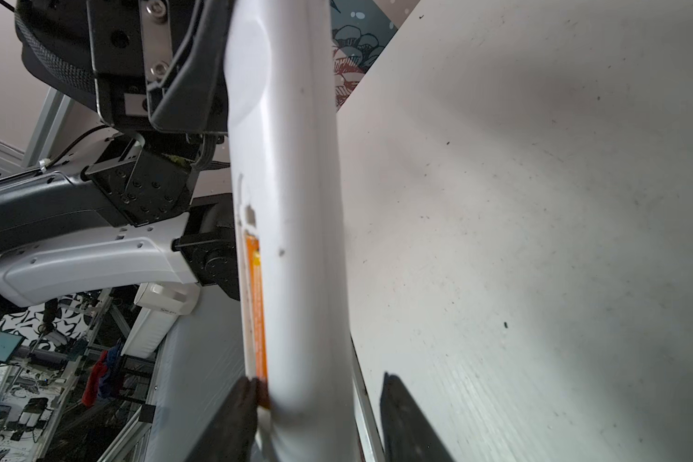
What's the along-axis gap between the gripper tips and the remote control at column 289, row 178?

6 millimeters forward.

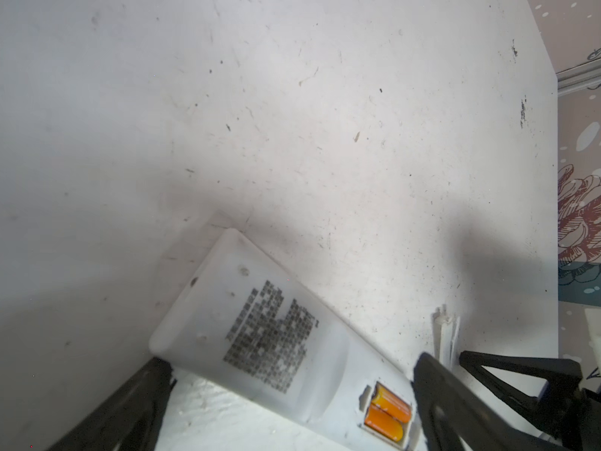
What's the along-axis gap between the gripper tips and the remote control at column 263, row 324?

11 millimeters forward.

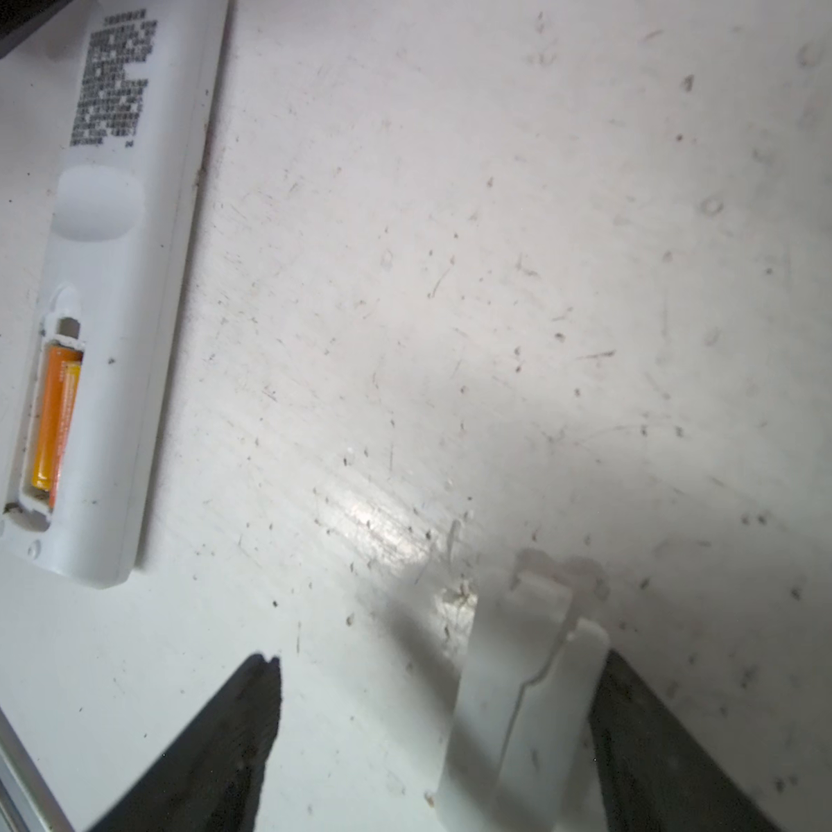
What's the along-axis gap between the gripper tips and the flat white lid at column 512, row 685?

6 millimeters forward.

